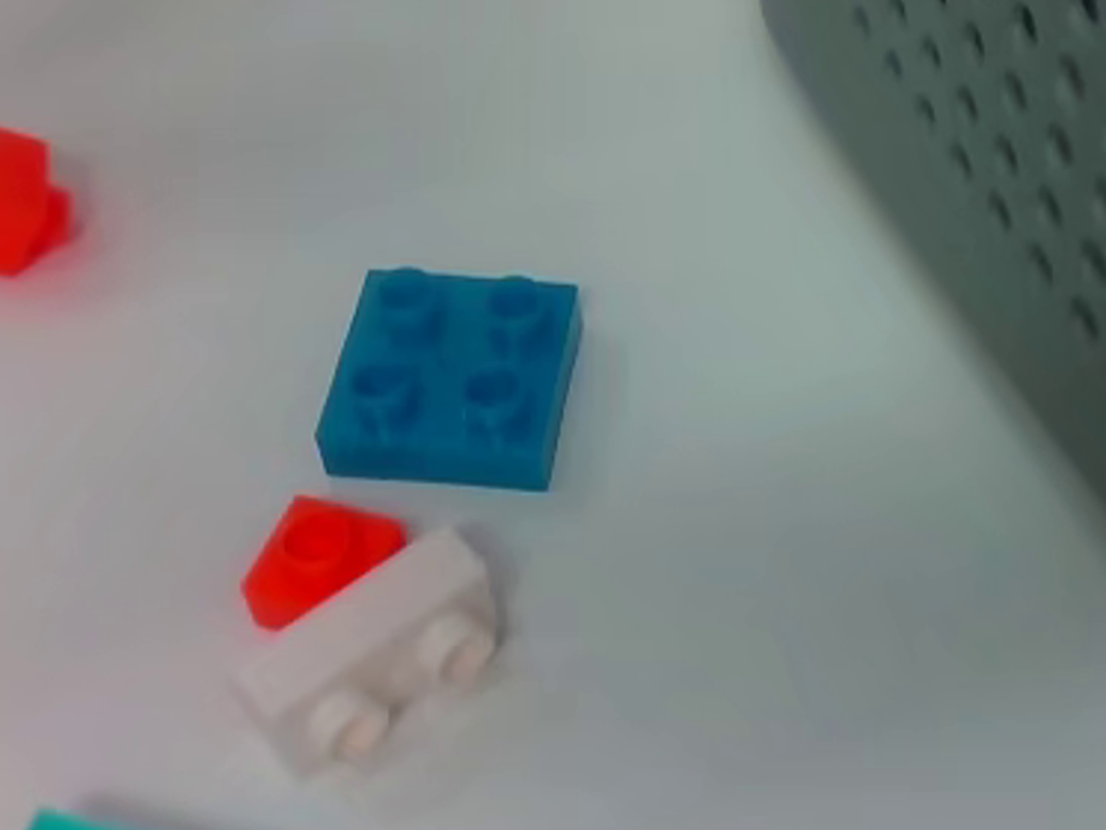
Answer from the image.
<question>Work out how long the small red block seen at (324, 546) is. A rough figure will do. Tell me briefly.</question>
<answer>0.02 m or so.</answer>
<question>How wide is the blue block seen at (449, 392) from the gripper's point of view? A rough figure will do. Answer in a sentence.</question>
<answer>That'd be about 0.03 m.</answer>
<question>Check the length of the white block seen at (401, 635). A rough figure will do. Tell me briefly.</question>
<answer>Approximately 0.03 m.</answer>
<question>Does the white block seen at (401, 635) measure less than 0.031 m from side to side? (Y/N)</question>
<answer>Y</answer>
